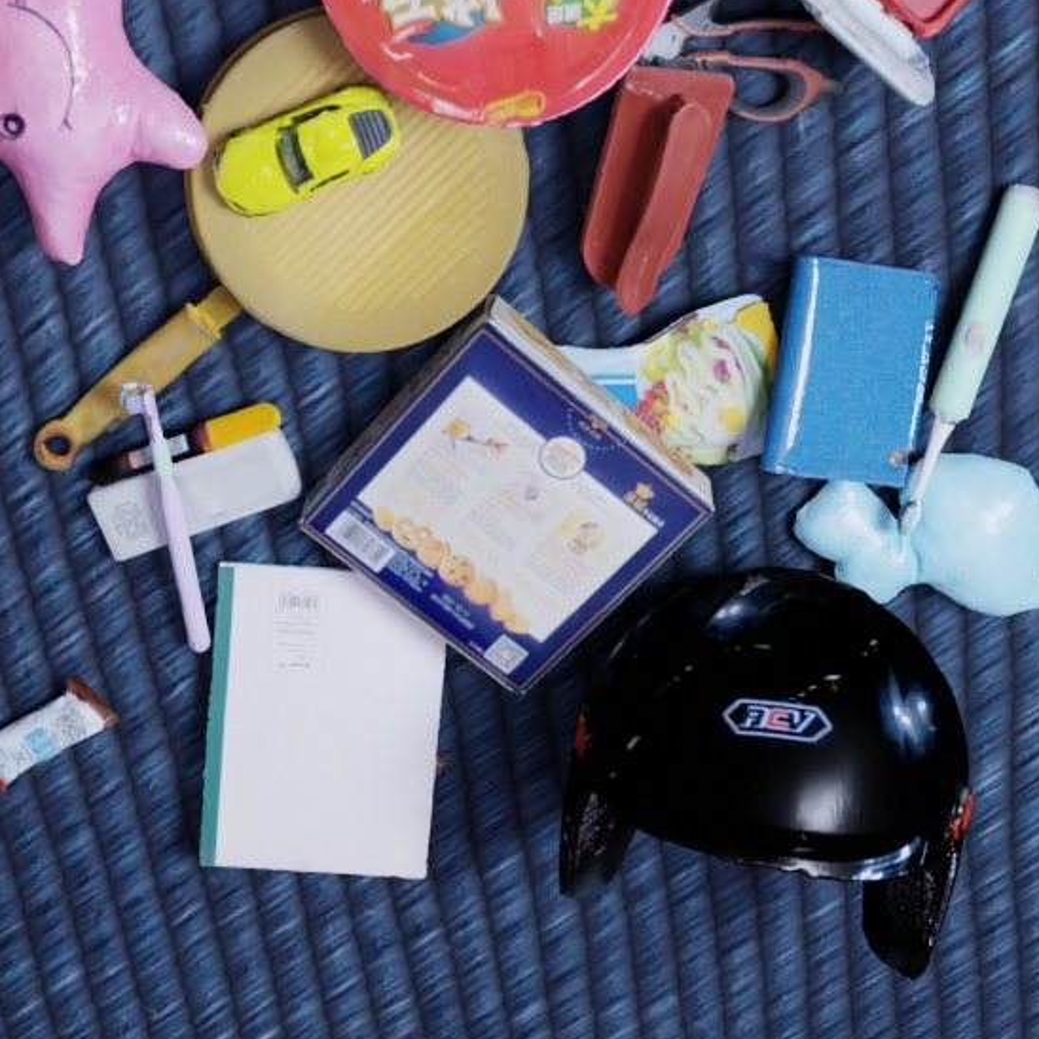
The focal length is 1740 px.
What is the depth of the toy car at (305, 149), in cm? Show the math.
Edge pixels: (215, 188), (395, 113)
Actual span across the view: about 10.5 cm
Span in pixels = sqrt((395 - 215)^2 + (188 - 113)^2) = 195 px
Distance = focal length * actual span / span in pixels = 1740 * 10.5 / 195 = 93.7 cm
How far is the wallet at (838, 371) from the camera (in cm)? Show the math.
Edge pixels: (868, 263), (834, 479)
Actual span across the view: about 13.2 cm
Span in pixels = sqrt((868 - 834)^2 + (479 - 263)^2) = 219 px
Distance = focal length * actual span / span in pixels = 1740 * 13.2 / 219 = 104.9 cm
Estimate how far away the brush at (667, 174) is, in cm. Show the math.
Edge pixels: (705, 70), (624, 312)
Actual span across the view: about 14.4 cm
Span in pixels = sqrt((705 - 624)^2 + (312 - 70)^2) = 255 px
Distance = focal length * actual span / span in pixels = 1740 * 14.4 / 255 = 98.3 cm
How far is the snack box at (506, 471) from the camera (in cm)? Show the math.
Edge pixels: (396, 397), (626, 599)
Actual span across the view: about 18.5 cm
Span in pixels = sqrt((626 - 396)^2 + (599 - 397)^2) = 306 px
Distance = focal length * actual span / span in pixels = 1740 * 18.5 / 306 = 105.2 cm
